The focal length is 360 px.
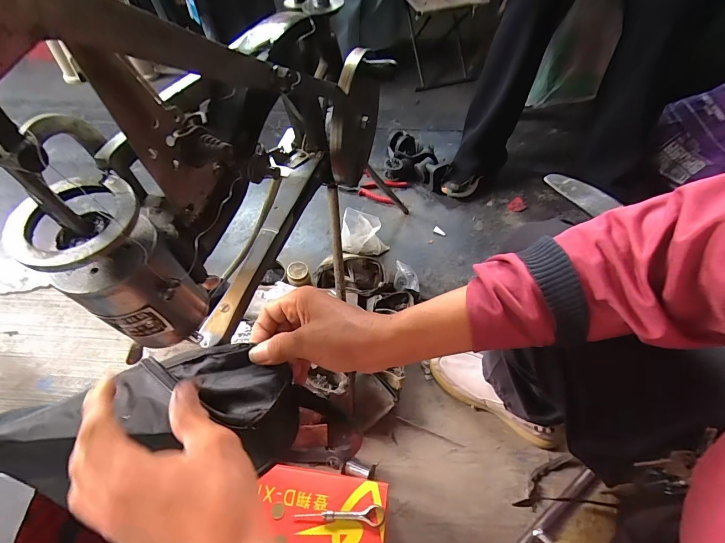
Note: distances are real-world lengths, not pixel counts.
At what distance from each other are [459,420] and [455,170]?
65.7cm

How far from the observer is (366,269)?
2.733ft

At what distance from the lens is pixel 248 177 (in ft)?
0.969

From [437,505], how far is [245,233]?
74.7cm

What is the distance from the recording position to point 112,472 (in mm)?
217

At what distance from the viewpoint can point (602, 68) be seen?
0.893 meters

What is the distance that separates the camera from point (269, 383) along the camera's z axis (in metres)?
0.315

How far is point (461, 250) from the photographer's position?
92.1 cm

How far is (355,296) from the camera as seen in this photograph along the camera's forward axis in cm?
79.3

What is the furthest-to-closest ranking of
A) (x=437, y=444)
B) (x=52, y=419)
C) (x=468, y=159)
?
(x=468, y=159) > (x=437, y=444) > (x=52, y=419)

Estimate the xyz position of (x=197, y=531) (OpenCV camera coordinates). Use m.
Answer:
(-0.094, 0.149, 0.206)

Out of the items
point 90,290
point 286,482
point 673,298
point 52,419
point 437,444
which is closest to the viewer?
point 90,290

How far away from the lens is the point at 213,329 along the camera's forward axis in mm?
337

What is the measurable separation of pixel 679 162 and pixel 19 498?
1.332 metres

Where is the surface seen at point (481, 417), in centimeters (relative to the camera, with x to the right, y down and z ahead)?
(23.6, 28.8, 71.3)

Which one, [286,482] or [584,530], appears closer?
[584,530]

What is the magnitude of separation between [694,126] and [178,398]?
111.5cm

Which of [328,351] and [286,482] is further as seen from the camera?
[286,482]

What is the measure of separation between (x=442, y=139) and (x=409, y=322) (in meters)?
0.955

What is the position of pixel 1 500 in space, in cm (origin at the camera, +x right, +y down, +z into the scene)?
(-42.9, 27.3, 43.1)

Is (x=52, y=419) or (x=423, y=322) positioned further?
(x=52, y=419)

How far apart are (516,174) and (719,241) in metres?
0.863

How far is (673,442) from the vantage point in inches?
13.50
